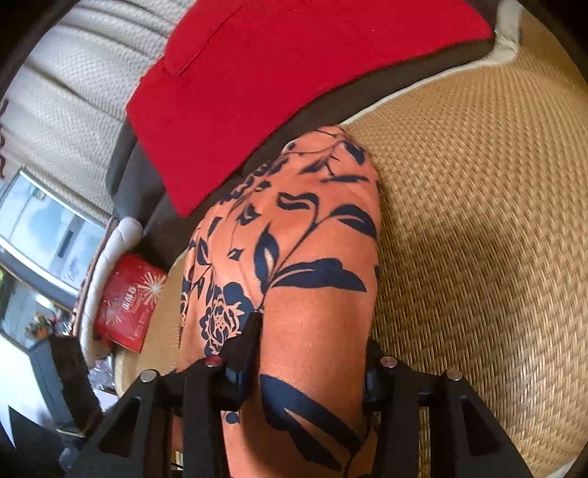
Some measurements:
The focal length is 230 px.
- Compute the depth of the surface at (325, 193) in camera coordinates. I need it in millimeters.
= 124
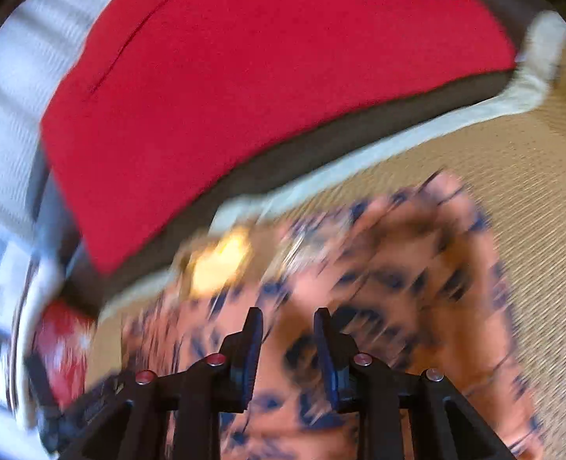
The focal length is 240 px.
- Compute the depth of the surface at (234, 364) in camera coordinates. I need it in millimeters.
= 77
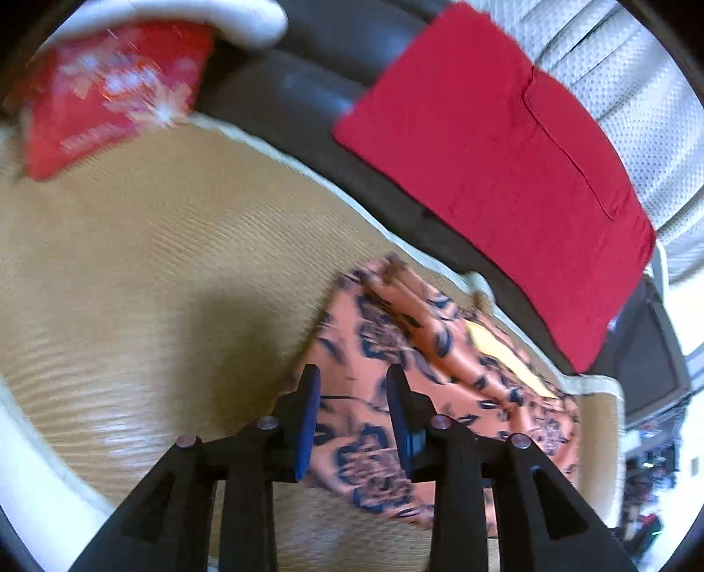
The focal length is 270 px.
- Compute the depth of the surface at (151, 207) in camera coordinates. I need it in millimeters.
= 182
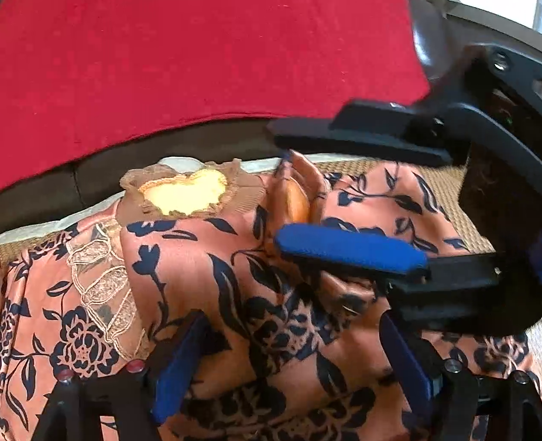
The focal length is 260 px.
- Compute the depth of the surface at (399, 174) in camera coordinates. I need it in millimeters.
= 230
